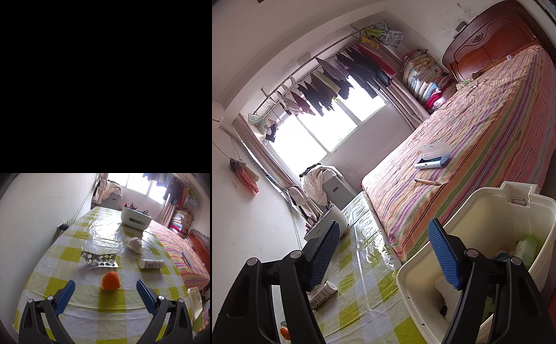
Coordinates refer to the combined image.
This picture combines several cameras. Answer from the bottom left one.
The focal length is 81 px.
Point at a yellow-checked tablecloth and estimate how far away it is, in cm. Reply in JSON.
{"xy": [92, 317], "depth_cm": 11.6}
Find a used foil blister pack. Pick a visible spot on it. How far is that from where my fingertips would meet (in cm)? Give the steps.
Where the fingertips would meet: at (105, 280), depth ≈ 13.1 cm
Used foil blister pack: at (100, 261), depth ≈ 21.3 cm
Forward = object depth - fingertip depth = 21.3 - 13.1 = 8.2 cm
Right of the fingertips ≈ -1.2 cm
Down from the fingertips ≈ -3.0 cm
Total distance = √(forward² + right² + down²) = √(8.2² + (-1.2)² + (-3.0)²) = 8.8 cm
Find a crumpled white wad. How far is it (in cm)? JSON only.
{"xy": [135, 244], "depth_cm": 26.8}
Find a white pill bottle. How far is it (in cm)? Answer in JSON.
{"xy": [151, 264], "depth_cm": 21.9}
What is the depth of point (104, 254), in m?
0.208
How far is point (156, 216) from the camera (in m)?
2.163
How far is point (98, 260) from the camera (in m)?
0.215
